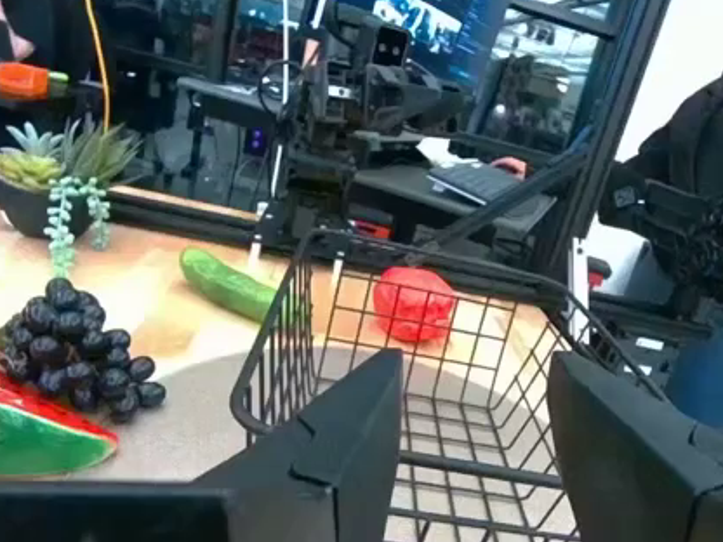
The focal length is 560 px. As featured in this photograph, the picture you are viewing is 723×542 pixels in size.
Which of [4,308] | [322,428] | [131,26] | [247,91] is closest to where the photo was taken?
[322,428]

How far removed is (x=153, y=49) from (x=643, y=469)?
11.013 ft

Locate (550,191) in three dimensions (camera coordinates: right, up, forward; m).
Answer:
(0.285, 0.119, 0.822)

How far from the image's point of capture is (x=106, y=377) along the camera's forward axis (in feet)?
1.271

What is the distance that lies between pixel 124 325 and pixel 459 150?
47.95 inches

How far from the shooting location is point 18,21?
7.098ft

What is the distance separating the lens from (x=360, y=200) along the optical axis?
3.798 ft

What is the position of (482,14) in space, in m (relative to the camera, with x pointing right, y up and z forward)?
(0.297, 0.627, 1.355)

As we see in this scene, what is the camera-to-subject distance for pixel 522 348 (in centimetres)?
65.9

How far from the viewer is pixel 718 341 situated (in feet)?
2.831

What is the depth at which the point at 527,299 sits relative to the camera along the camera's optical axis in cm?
82.2

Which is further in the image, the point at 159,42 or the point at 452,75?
the point at 159,42

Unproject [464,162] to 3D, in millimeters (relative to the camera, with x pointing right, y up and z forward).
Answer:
(259, 269, 1380)

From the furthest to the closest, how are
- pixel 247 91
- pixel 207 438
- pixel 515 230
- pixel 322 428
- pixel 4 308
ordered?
pixel 247 91, pixel 515 230, pixel 4 308, pixel 207 438, pixel 322 428

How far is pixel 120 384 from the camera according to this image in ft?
1.269

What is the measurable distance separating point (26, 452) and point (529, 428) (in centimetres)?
37.2

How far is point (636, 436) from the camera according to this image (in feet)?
0.213

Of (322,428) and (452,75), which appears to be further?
(452,75)

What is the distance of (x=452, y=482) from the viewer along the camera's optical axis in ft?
1.311

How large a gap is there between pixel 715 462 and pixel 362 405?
0.044 m

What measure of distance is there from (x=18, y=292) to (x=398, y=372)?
21.47 inches

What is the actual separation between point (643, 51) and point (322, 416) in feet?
2.596

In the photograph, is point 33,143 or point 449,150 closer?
point 33,143
